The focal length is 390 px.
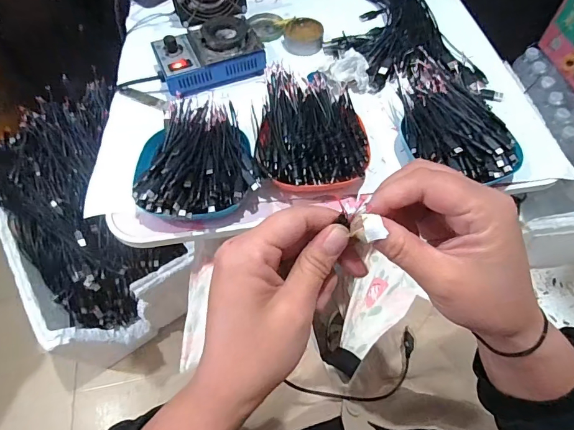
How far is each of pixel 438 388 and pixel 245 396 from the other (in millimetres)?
319

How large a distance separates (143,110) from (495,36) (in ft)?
3.307

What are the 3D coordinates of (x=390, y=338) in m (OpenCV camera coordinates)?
(0.122, 0.144, 0.458)

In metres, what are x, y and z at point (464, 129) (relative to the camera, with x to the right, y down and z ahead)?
(0.216, -0.104, 0.467)

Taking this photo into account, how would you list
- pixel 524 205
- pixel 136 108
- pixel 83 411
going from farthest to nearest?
pixel 524 205 > pixel 83 411 > pixel 136 108

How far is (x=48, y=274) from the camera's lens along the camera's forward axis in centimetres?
80.8

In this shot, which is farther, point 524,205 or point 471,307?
point 524,205

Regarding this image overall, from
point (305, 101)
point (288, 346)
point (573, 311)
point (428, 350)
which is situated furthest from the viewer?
point (573, 311)

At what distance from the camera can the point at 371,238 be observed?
22.2 centimetres

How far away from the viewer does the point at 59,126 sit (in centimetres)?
83.6

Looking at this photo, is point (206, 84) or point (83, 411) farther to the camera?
point (83, 411)

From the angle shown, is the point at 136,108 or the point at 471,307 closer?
the point at 471,307

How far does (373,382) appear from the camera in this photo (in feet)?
1.345

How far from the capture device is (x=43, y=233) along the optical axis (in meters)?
0.820

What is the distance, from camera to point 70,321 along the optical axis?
31.36 inches

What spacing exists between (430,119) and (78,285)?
2.384ft

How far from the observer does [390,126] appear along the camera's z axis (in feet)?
1.785

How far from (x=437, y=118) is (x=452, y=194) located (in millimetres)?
313

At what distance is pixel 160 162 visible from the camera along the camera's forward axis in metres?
0.455

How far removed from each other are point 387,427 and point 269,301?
0.659 feet

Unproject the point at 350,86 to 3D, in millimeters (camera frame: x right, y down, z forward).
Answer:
(95, -192, 579)

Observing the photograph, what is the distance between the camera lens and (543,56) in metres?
1.025

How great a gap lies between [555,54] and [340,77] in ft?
2.601
